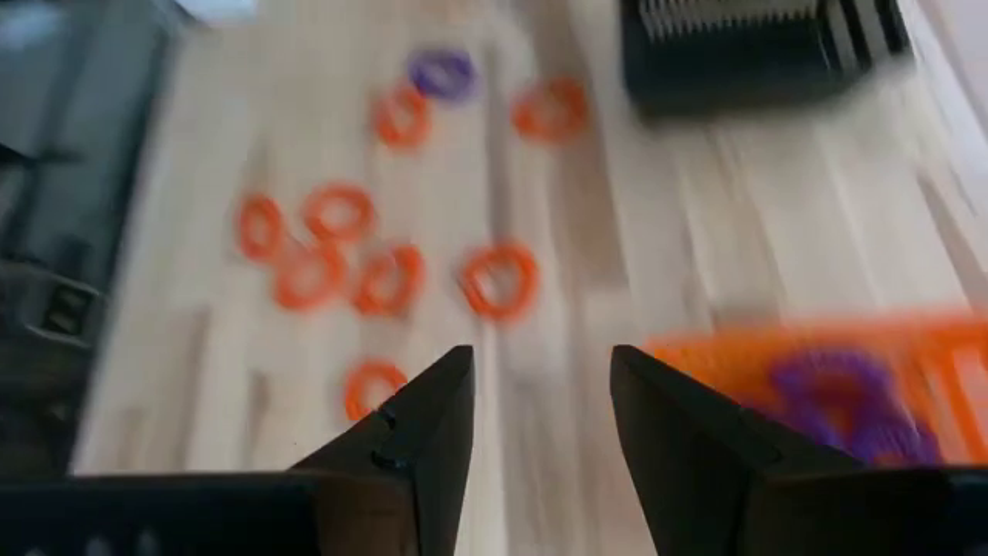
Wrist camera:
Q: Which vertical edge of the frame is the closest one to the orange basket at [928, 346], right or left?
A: right
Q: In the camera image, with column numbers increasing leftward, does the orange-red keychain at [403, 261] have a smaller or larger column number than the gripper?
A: larger
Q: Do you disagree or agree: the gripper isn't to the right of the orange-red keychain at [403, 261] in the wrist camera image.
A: disagree
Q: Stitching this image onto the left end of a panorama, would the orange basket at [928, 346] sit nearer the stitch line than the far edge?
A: yes
